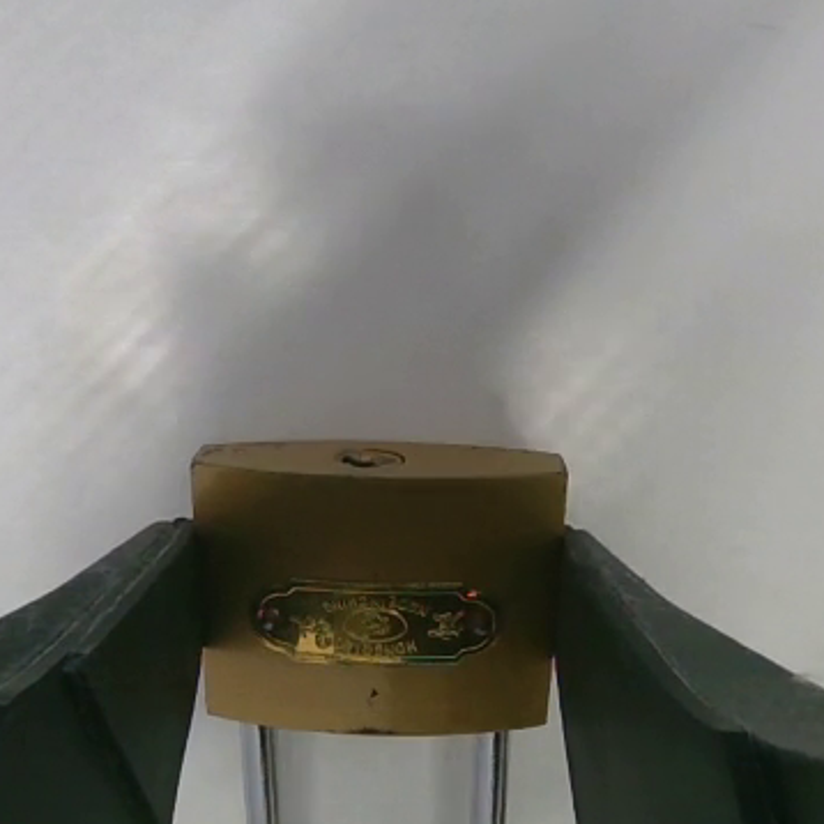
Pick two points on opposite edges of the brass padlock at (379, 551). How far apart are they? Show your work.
True size ≈ 4.5 cm
Endpoints: (379, 445), (379, 733)
Size in the image = 733 − 445 = 288 px
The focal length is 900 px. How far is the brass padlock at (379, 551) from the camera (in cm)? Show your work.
Distance = focal length × true size / size in the image = 900 × 4.5 / 288 = 14.1 cm
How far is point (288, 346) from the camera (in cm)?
15.2
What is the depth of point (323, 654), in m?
0.139
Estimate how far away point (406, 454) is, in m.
0.143
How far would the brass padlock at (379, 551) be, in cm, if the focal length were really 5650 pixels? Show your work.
Distance = focal length × true size / size in the image = 5650 × 4.5 / 288 = 88.3 cm
